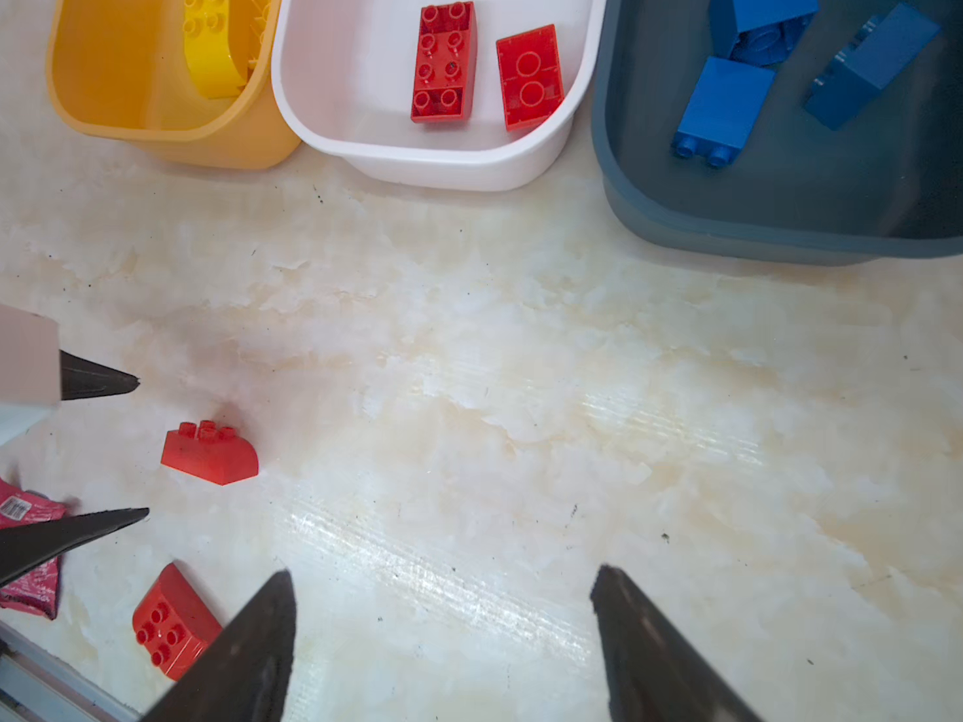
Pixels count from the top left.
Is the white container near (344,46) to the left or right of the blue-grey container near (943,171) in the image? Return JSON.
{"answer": "left"}
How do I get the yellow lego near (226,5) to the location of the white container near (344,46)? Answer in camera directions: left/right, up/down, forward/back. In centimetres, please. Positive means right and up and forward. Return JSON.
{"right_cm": 6.8, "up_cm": -1.5, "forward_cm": 1.3}
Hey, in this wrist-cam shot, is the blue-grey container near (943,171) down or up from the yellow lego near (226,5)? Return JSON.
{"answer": "down"}
